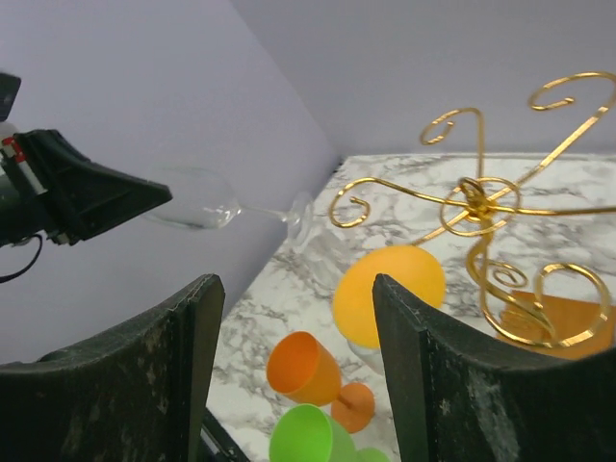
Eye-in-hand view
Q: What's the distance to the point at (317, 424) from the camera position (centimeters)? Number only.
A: 44.0
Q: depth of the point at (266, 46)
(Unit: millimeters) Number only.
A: 902
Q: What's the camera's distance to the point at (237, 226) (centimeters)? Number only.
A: 93.2
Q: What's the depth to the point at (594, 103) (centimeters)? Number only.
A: 57.1
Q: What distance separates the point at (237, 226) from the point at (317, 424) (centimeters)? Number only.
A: 58.0
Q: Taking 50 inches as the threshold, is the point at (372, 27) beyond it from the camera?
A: nope
